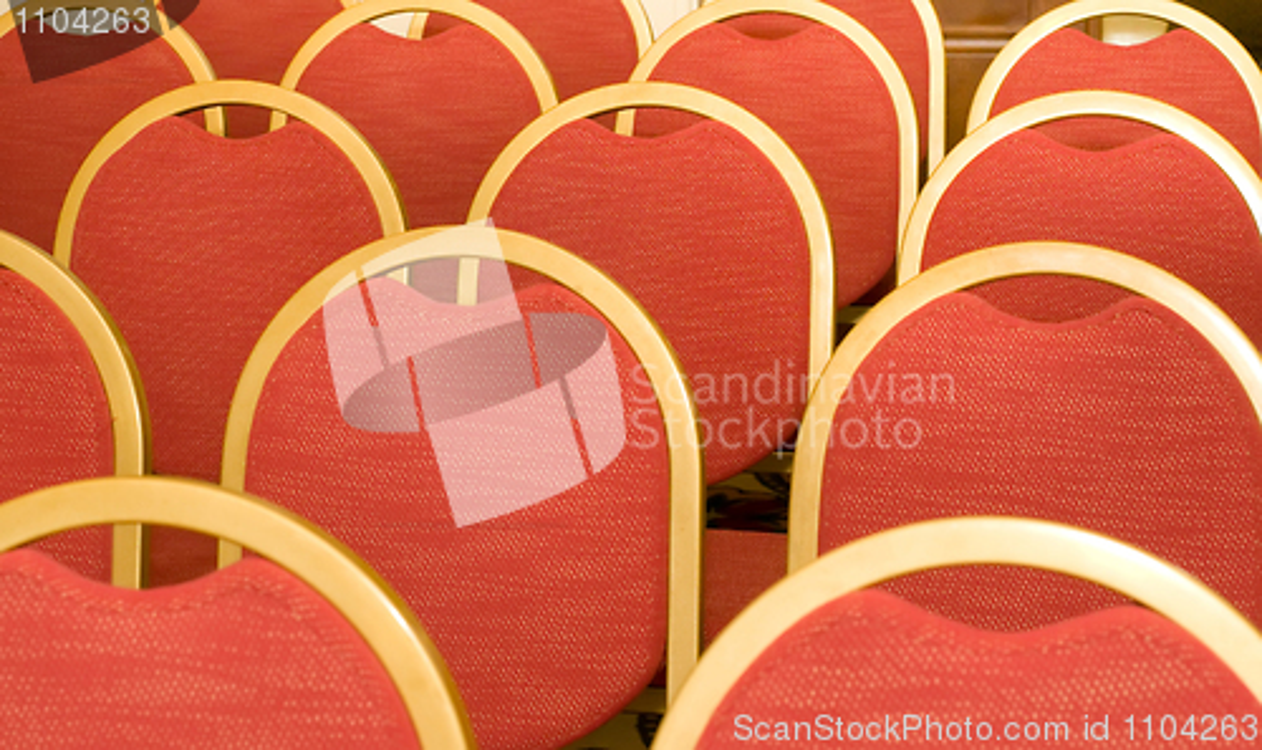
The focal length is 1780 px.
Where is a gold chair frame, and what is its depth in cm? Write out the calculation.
Position in the image: (584, 289)
Edge pixels: (306, 284), (700, 486)
Apparent size = √((700 - 306)² + (486 - 284)²) = 443 px
Physical size ≈ 40.6 cm
Depth = focal length · physical size / apparent size = 1780 · 40.6 / 443 = 163.1 cm
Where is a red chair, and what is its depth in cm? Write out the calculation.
Position in the image: (490, 470)
Edge pixels: (329, 268), (672, 693)
Apparent size = √((672 - 329)² + (693 - 268)²) = 546 px
Physical size ≈ 50.5 cm
Depth = focal length · physical size / apparent size = 1780 · 50.5 / 546 = 164.6 cm
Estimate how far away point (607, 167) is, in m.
2.063
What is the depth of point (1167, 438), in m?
1.575
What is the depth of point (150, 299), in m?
2.069
